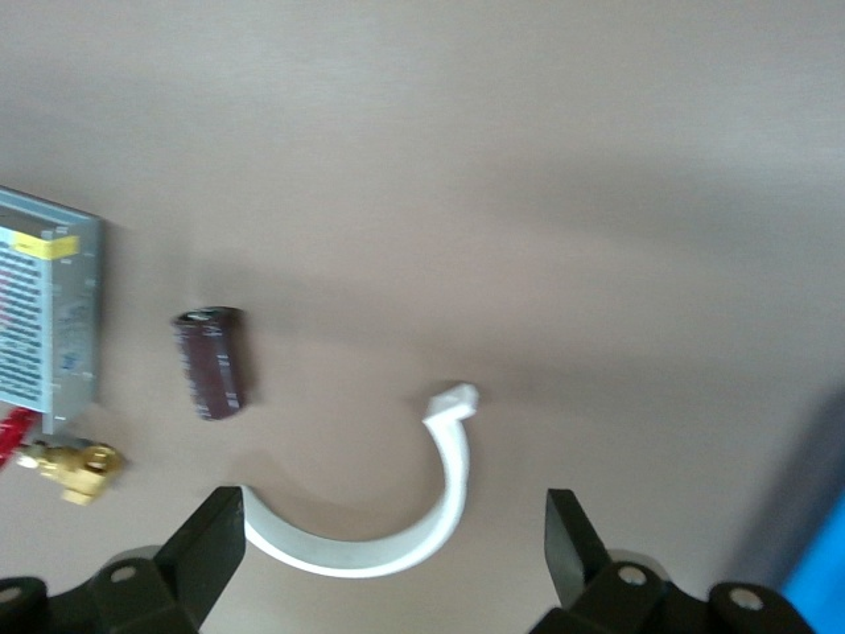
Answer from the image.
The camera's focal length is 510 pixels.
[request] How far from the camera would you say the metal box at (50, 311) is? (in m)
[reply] 0.275
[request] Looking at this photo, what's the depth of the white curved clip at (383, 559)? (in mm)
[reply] 334
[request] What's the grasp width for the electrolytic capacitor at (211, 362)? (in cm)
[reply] 3.6
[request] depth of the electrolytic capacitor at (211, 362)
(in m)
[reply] 0.290
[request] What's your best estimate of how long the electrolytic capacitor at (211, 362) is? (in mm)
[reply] 65
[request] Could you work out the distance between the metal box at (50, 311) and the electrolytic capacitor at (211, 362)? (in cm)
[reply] 8.8
